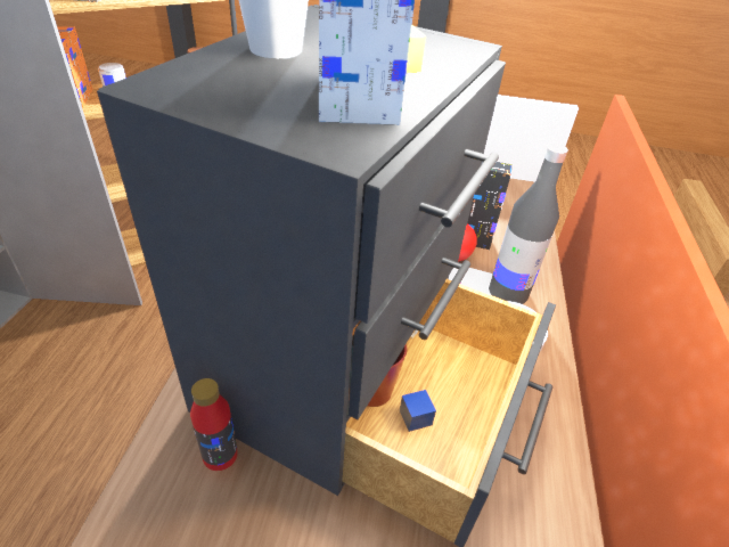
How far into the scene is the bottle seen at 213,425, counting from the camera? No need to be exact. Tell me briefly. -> About 62cm.
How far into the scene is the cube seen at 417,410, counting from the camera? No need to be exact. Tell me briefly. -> About 72cm.
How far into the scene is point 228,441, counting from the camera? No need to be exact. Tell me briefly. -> About 66cm.
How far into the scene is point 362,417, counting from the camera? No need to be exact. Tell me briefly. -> About 75cm.
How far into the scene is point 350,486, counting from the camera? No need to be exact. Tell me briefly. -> About 68cm.
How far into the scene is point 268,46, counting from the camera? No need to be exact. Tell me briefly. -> About 51cm.
